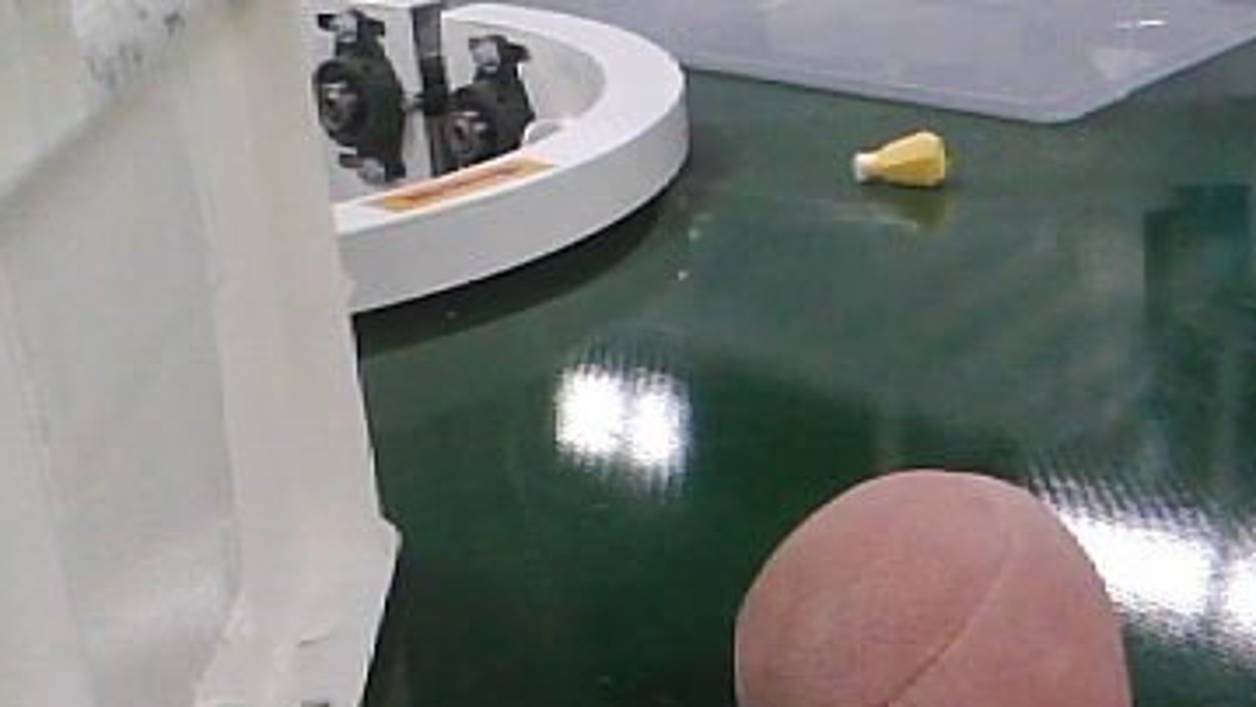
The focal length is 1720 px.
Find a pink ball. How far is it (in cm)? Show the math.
Location: (932, 659)
Edge pixels: (740, 701), (1118, 612)
Span in the image = √((1118 − 740)² + (701 − 612)²) = 388 px
Actual span ≈ 7.7 cm
Depth = focal length × actual span ÷ span in the image = 1720 × 7.7 ÷ 388 = 34.1 cm
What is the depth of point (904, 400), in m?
0.588
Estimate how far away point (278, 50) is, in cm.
40.4
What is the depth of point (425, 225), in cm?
67.4
